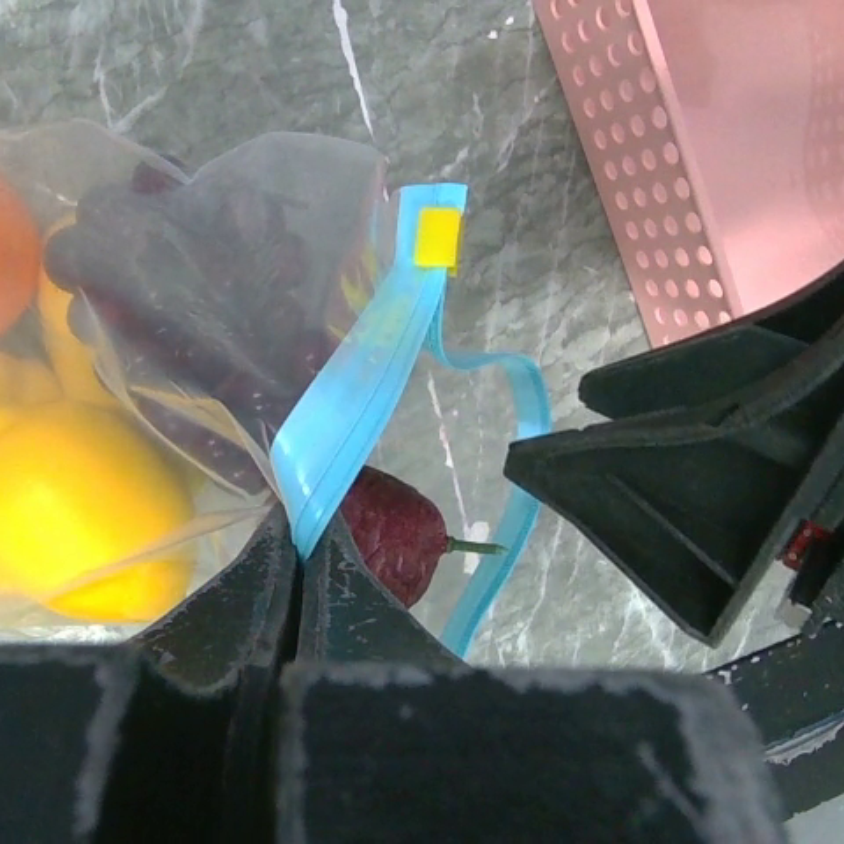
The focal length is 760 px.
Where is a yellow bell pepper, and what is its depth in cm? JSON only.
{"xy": [16, 487], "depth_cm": 23.7}
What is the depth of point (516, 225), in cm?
36.8
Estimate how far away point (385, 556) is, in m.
0.237
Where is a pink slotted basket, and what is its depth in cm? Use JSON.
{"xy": [771, 113], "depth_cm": 38.6}
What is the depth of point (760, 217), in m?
0.394
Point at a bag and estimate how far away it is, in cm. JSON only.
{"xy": [83, 294], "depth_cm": 29.4}
